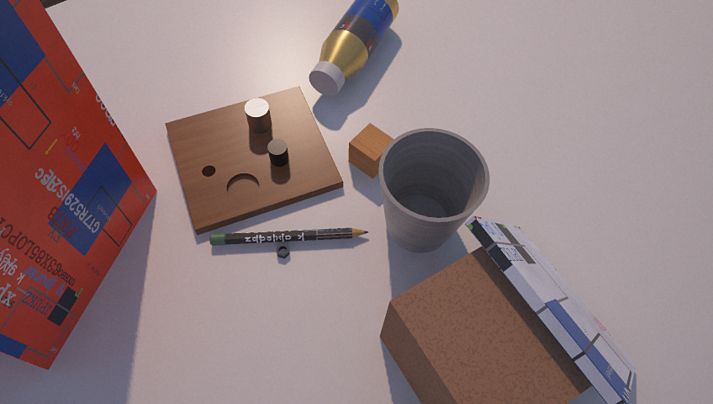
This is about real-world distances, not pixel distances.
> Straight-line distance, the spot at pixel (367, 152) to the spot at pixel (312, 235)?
~81 millimeters
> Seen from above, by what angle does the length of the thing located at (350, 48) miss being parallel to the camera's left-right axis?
~64°
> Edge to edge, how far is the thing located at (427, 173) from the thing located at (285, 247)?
~78 millimeters
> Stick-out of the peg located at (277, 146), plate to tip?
~18 millimeters
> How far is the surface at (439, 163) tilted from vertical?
~9°
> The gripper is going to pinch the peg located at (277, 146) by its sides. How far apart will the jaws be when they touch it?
~16 millimeters
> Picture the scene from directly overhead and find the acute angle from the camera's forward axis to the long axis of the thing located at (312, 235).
~83°
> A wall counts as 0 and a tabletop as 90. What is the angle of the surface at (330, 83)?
~1°
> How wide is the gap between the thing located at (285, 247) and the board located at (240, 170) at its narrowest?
~33 millimeters
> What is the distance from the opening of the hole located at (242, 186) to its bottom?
~4 millimeters
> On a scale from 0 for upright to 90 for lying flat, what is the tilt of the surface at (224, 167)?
~90°
